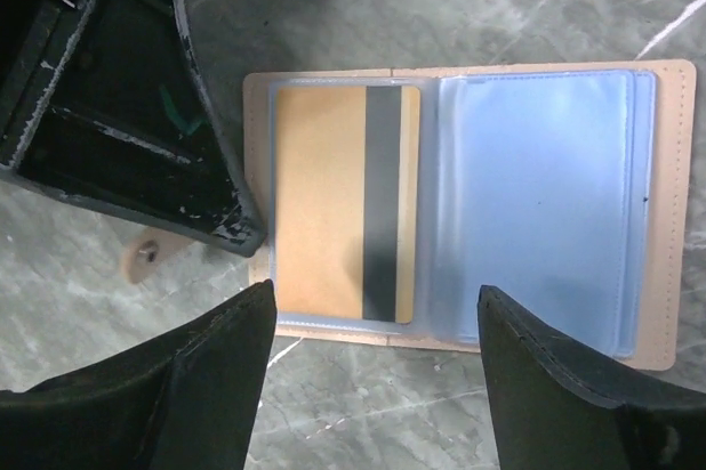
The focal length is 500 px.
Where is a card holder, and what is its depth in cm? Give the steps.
Pixel: (539, 155)
Opposite edges: (269, 215), (682, 215)
Size in the image = 682 - 269 = 413 px
Actual size ≈ 15.0 cm
Distance = focal length · actual size / size in the image = 500 · 15.0 / 413 = 18.2 cm
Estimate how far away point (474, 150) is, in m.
0.181
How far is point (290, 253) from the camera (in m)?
0.193
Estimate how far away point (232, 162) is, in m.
0.172
